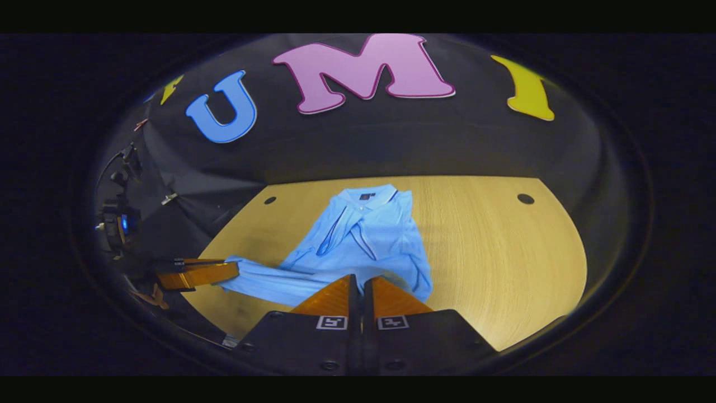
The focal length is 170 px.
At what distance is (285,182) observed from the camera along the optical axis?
0.684 metres

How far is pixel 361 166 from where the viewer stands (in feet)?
1.819

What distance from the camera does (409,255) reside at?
0.327 meters

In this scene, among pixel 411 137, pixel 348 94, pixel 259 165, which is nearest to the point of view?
pixel 348 94

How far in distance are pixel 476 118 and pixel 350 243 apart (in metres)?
0.500

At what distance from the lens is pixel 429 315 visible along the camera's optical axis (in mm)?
68

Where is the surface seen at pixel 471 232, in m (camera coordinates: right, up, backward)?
(0.266, -0.047, -0.327)

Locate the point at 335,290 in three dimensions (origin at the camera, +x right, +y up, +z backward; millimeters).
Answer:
(-17, -63, -111)

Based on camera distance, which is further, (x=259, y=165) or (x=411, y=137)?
(x=259, y=165)

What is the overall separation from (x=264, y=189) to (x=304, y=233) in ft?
1.563

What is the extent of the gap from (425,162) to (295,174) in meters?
0.485

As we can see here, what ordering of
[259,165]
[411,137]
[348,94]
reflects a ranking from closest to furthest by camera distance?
1. [348,94]
2. [411,137]
3. [259,165]

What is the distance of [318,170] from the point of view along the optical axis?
0.597 m

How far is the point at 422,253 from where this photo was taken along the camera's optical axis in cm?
32.5

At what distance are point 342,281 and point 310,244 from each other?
0.969 ft

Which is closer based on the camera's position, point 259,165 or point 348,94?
point 348,94

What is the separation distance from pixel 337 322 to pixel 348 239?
0.329 m

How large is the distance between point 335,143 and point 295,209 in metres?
0.275

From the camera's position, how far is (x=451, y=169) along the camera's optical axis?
48.1 centimetres

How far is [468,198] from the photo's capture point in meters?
0.413

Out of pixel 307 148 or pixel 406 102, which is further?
pixel 307 148

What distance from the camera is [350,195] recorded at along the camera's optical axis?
1.714 ft

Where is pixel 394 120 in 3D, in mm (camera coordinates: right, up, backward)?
(94, 280, -365)
